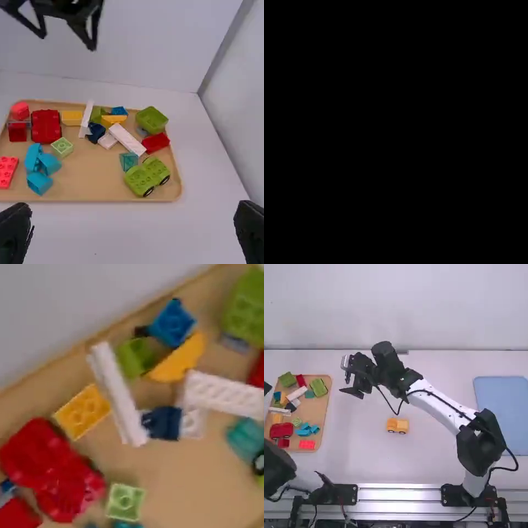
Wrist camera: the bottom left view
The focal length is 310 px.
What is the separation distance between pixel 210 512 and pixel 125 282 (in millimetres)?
259

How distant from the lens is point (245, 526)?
12.93 inches

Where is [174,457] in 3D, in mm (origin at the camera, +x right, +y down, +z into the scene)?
(45, 64, 318)

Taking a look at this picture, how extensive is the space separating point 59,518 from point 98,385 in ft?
0.43

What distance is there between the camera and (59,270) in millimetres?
312

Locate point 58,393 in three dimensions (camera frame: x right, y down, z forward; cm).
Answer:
(-7.3, -0.2, 30.2)

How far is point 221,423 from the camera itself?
32.7 cm

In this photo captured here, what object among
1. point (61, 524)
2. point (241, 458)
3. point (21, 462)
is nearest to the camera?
point (21, 462)

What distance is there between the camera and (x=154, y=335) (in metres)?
0.31

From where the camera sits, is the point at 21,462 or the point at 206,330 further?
the point at 206,330

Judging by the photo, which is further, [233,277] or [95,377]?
[233,277]

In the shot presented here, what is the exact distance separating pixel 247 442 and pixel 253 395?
0.05 metres

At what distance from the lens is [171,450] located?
318 millimetres

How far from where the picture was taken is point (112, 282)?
12.59 inches

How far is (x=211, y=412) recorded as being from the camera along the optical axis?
1.071 feet

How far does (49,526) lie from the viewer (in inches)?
11.61

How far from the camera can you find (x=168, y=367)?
0.29m

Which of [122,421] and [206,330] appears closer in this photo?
[122,421]

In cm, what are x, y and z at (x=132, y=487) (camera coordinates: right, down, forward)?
(0.1, 8.7, 28.5)

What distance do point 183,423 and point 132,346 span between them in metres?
0.09

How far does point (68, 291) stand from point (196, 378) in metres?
0.15

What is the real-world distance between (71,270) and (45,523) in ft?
0.84

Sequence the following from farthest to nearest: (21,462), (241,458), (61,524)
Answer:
1. (241,458)
2. (61,524)
3. (21,462)
